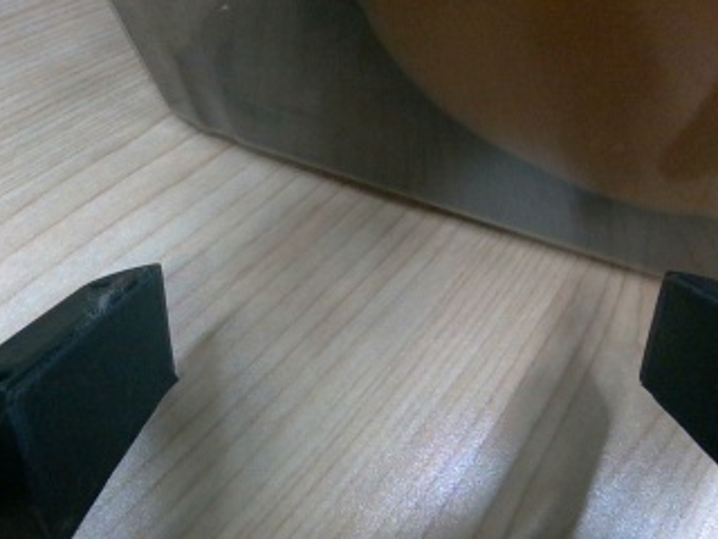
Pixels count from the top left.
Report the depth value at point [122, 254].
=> Maybe 10.9 centimeters.
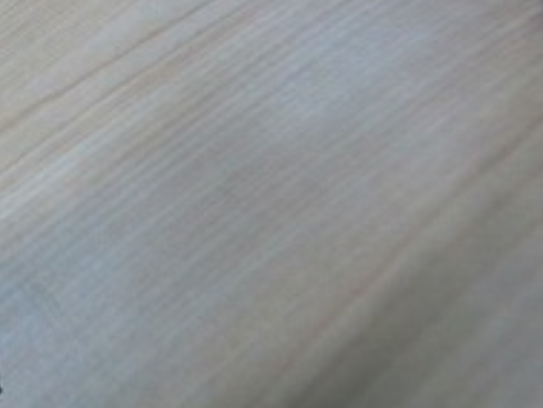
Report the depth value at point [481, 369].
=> Maybe 14.4 centimeters.
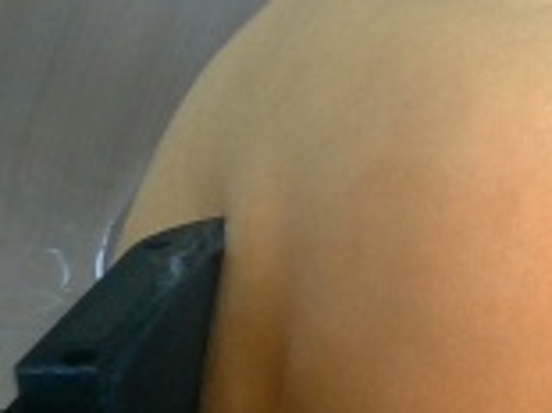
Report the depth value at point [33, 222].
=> Maybe 21.7 centimeters.
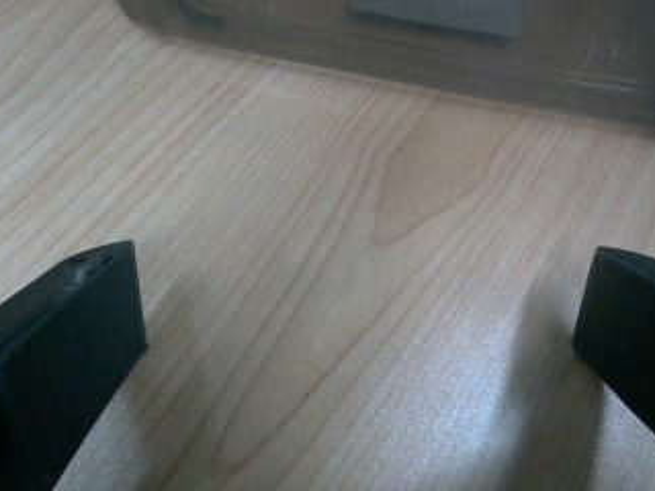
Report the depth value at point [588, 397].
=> Maybe 9.0 centimeters.
